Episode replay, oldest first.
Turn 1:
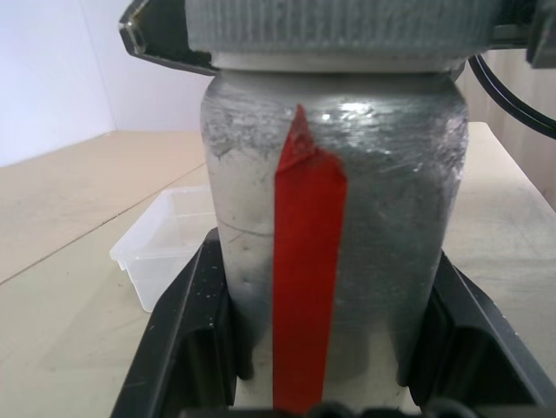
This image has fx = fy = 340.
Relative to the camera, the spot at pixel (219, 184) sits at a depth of 6.1 centimeters.
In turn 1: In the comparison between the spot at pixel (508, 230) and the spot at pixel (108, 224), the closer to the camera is the spot at pixel (508, 230).
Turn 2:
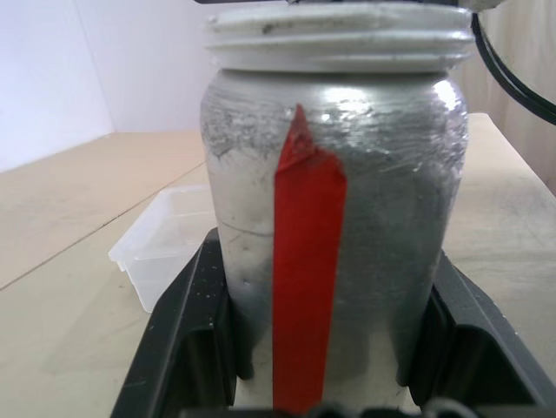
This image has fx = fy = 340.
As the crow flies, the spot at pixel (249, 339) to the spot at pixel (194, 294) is 1.4 centimeters.
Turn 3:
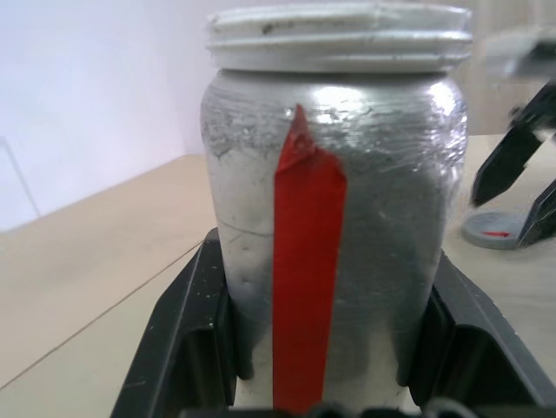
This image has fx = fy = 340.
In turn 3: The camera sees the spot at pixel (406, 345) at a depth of 6.6 centimeters.
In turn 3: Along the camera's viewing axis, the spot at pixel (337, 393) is 6.7 centimeters out.
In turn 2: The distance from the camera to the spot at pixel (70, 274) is 26.5 centimeters.
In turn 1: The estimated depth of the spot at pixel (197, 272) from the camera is 6.8 centimeters.
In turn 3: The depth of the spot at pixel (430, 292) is 6.4 centimeters.
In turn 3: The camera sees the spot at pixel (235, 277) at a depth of 6.2 centimeters.
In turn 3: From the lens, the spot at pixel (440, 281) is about 6.6 centimeters away.
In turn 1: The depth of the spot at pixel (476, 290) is 6.5 centimeters.
